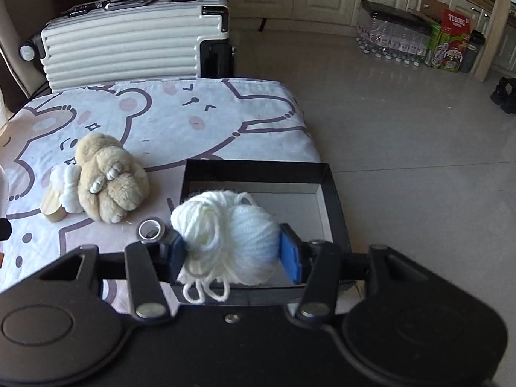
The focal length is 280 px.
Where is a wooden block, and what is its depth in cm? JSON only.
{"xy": [55, 212], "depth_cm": 36.1}
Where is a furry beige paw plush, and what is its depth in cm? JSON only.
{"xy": [113, 184], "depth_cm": 36.5}
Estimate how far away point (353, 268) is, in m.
0.085
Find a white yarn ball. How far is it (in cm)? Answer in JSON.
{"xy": [230, 236], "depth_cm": 12.6}
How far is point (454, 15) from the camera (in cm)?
100.6
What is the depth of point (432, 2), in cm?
115.2
